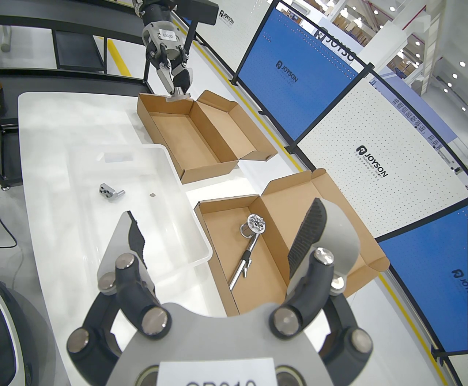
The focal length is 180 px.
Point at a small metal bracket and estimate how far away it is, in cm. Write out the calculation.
Pixel: (109, 191)
Edge pixels: (99, 189), (119, 196)
Span in pixels = √((119 - 99)² + (196 - 189)²) = 21 px
True span ≈ 4.4 cm
Distance from the camera = focal length × true span / span in pixels = 180 × 4.4 / 21 = 37.7 cm
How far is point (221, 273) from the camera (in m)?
0.373
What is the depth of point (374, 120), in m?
1.617
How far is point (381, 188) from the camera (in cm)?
167.3
